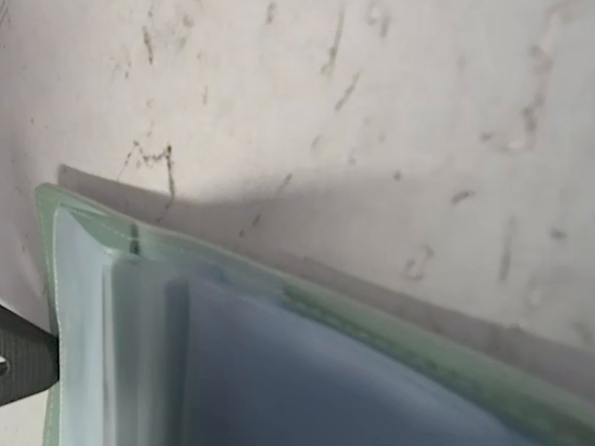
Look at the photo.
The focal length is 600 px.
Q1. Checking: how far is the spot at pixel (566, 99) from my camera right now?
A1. Approximately 77 mm.

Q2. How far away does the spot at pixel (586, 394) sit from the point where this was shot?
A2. Approximately 78 mm.

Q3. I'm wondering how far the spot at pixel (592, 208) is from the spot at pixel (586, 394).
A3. Approximately 19 mm.

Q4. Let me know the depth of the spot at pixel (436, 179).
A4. Approximately 87 mm.

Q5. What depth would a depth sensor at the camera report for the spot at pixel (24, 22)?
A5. Approximately 179 mm.

